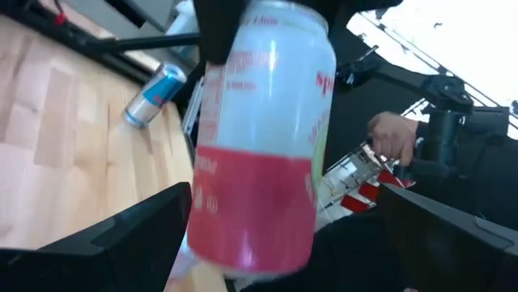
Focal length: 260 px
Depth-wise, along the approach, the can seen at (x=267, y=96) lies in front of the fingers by 0.4 inches.
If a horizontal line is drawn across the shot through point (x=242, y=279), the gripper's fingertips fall above it.
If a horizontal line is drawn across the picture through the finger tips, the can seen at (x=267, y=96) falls above it.
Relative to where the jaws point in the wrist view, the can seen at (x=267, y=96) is 1.5 inches up.
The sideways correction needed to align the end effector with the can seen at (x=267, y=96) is 0.3 inches to the left.
